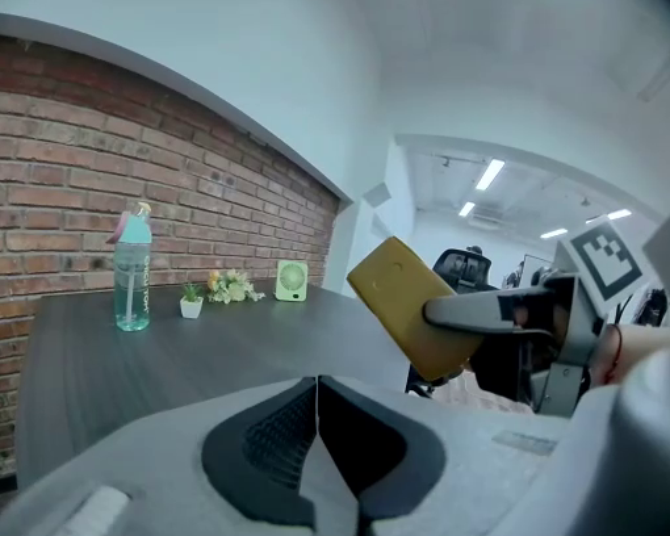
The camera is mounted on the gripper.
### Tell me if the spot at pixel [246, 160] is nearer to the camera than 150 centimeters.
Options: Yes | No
Yes

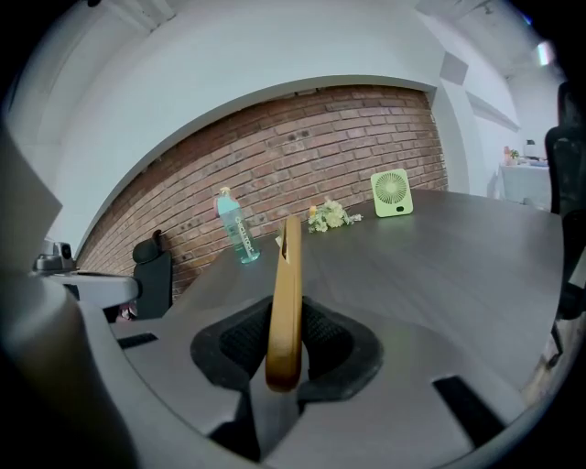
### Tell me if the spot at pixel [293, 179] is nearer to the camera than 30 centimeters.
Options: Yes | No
No

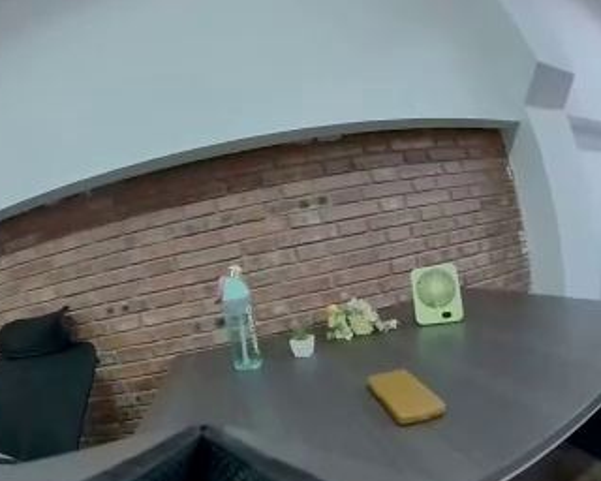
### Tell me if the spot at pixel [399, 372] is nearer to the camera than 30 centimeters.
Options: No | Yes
No

